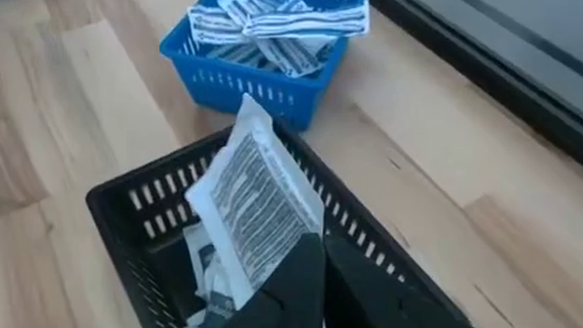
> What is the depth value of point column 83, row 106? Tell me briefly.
Seen from the camera, point column 83, row 106 lies at a depth of 0.334 meters.
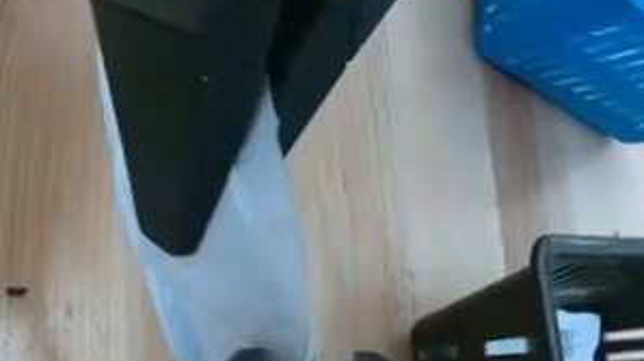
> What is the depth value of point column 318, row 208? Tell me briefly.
Seen from the camera, point column 318, row 208 lies at a depth of 0.185 meters.
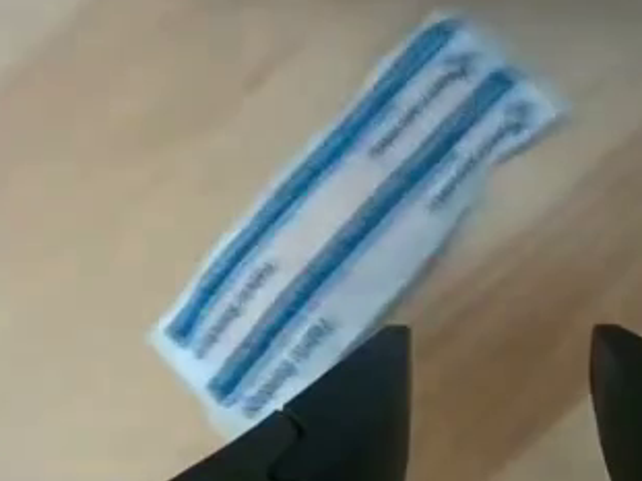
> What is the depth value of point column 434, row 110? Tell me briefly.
Seen from the camera, point column 434, row 110 lies at a depth of 0.129 meters.
